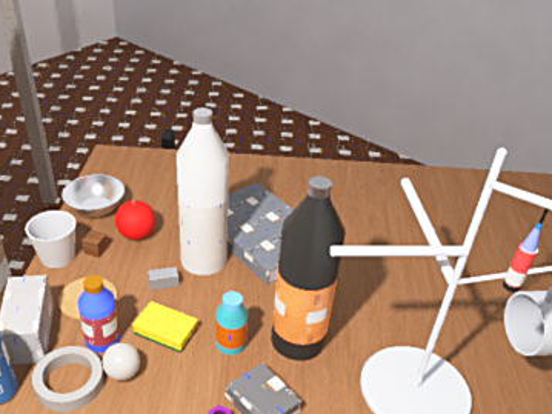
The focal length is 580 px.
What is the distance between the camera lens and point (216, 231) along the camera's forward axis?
40.10 inches

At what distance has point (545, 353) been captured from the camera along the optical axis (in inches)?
32.36

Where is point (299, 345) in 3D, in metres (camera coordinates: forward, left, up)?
(0.904, -0.033, -0.218)

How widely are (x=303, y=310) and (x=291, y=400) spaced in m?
0.13

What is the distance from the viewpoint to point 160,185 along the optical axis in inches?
51.08

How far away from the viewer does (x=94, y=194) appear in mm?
1235

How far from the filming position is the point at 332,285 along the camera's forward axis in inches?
33.56

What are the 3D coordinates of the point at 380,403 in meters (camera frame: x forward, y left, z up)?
(0.858, -0.149, -0.289)

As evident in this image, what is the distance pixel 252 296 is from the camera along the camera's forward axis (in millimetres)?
1034

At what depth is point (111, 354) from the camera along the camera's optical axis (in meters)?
0.83

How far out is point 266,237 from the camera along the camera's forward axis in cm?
112.0

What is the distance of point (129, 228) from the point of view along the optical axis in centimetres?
109.1

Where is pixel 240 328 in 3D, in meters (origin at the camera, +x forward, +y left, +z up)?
(0.891, 0.057, -0.191)

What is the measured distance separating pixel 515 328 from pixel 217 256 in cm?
49.1
